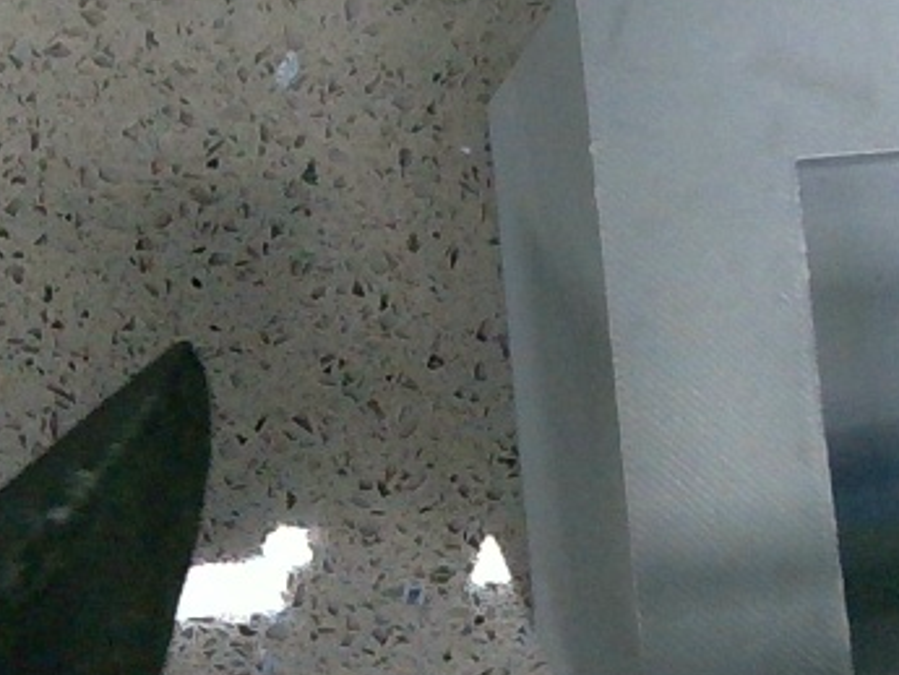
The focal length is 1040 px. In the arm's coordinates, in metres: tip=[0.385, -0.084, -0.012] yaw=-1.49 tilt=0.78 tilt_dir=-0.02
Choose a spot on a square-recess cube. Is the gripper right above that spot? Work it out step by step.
Square-recess cube: at (814, 611)
Going straight down, the gripper lands at: (608, 371)
Gap right in the picture ≈ 0.019 m
Gap up in the picture ≈ -0.022 m
Picture right, in the arm's axes = (cos(yaw), sin(yaw)) = (cos(-1.49), sin(-1.49)) = (0.081, -0.997)
Picture up, in the arm's axes = (-sin(yaw), cos(yaw)) = (0.997, 0.081)
Move = gap right · picture right + gap up · picture up = 0.019 · (0.081, -0.997) + (-0.022) · (0.997, 0.081) = (-0.020, -0.021) m
Target = tip + move = (0.385, -0.084) + (-0.020, -0.021) = (0.365, -0.105) m
Length of the move = √((-0.020)² + (-0.021)²) = 0.029 m
Lined up (within 0.02 m)? 0.029 ≥ 0.02, so no
